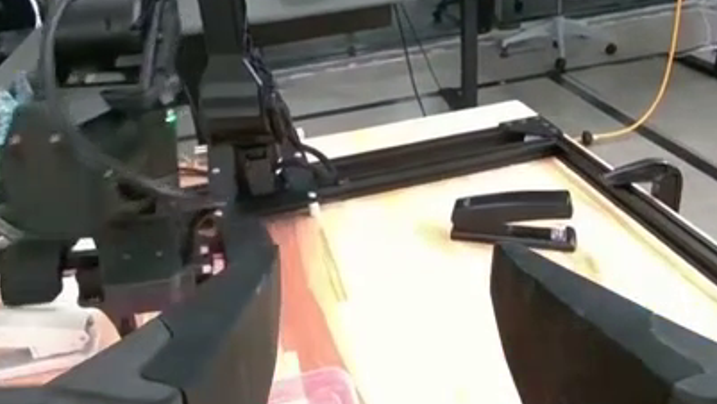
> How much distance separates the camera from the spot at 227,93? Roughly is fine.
Estimated at 58 cm.
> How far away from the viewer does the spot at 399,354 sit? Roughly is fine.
Roughly 46 cm from the viewpoint.
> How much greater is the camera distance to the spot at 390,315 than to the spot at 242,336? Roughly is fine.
My estimate is 42 cm.
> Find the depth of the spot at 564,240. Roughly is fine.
The spot at 564,240 sits about 55 cm away.
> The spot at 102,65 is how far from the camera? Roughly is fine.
Maybe 30 cm.
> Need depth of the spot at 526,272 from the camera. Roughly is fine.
Roughly 9 cm from the viewpoint.
